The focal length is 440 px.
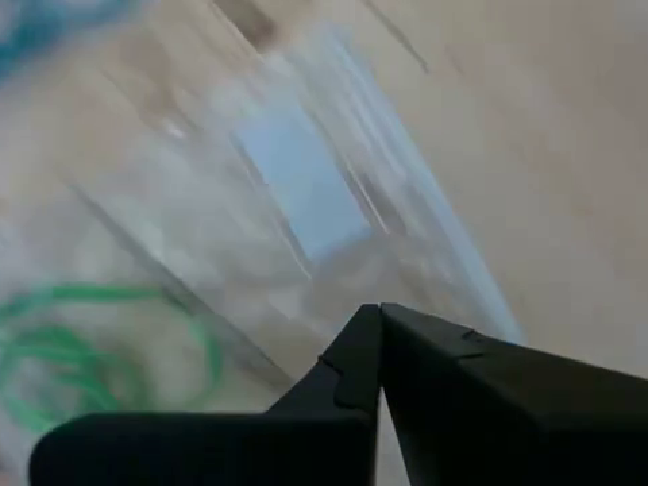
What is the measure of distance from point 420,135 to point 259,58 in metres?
0.054

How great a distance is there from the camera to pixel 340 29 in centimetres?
13.1

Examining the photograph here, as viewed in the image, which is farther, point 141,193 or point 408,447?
point 141,193

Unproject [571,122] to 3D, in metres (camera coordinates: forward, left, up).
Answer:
(0.126, -0.073, 0.036)

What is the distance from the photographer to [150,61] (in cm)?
13.6

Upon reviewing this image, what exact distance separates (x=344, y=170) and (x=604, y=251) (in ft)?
0.263

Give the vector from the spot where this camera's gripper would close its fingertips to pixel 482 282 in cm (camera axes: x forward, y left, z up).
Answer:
(2.0, -3.4, 0.7)

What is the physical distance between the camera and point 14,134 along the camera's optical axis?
0.139 meters

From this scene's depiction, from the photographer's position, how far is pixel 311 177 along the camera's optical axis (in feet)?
0.434

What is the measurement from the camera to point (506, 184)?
128 millimetres

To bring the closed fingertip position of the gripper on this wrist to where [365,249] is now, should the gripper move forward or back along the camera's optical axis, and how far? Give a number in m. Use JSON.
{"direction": "forward", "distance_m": 0.022}

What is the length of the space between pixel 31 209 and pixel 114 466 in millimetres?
131

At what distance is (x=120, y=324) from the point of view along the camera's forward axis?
0.450 feet

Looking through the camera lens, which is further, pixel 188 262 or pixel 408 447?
pixel 188 262

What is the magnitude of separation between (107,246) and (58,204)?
20 millimetres

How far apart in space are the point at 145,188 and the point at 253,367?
6.5cm

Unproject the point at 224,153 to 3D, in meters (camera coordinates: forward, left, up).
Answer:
(0.134, 0.030, 0.027)

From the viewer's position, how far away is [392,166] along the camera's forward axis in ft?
0.427

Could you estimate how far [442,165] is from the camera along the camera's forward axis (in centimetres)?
12.9

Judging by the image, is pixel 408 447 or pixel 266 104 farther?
pixel 266 104

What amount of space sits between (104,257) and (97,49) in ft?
0.212

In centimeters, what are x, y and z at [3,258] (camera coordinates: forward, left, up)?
(14.0, 10.2, -0.5)

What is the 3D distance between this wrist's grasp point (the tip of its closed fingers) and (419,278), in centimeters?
2.7

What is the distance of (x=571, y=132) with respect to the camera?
0.126 meters

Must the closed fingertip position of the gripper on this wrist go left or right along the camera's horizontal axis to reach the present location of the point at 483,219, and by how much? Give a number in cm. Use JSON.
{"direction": "right", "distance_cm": 3.4}
